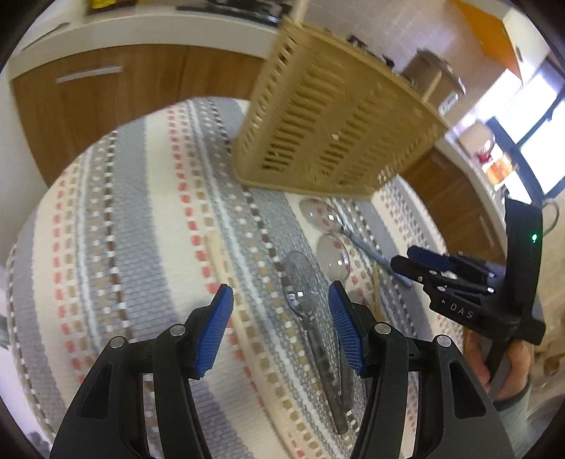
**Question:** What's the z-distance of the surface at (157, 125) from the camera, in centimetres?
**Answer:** 18.9 centimeters

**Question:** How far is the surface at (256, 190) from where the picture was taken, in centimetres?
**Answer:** 20.1 centimeters

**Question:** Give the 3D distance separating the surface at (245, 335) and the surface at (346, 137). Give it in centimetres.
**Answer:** 16.9 centimeters

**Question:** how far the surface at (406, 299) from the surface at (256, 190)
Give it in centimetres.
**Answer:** 20.8 centimeters

